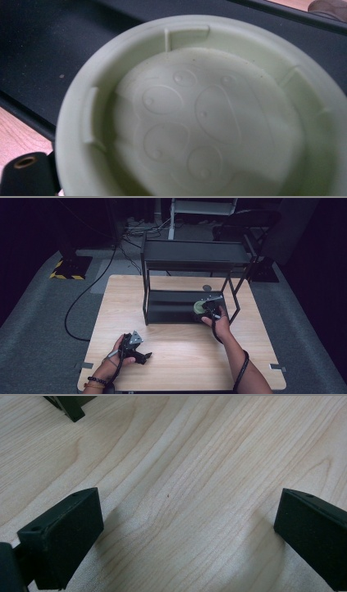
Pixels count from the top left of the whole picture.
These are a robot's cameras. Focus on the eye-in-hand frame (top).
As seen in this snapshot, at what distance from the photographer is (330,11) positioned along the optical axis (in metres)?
0.187

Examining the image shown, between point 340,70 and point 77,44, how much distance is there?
224 millimetres

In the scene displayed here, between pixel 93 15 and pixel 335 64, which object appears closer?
pixel 335 64

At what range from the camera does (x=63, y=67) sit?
0.497ft

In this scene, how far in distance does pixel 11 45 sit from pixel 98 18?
0.082m

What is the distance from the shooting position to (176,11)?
178 mm

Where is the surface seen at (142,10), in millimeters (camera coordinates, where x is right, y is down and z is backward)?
(-31, -89, -180)

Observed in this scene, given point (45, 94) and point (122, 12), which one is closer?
point (45, 94)

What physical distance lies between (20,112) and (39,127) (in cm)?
2.2

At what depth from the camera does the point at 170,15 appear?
0.177m

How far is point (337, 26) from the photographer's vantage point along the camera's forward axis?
6.11 inches

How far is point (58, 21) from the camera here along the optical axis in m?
0.176

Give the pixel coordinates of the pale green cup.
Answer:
[204, 110]

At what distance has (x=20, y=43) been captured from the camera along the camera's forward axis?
0.540ft

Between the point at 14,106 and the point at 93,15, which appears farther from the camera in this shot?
the point at 93,15

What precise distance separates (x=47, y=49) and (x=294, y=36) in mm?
223

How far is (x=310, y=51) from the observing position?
0.150m

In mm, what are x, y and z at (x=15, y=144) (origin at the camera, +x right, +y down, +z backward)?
(-123, 37, -138)
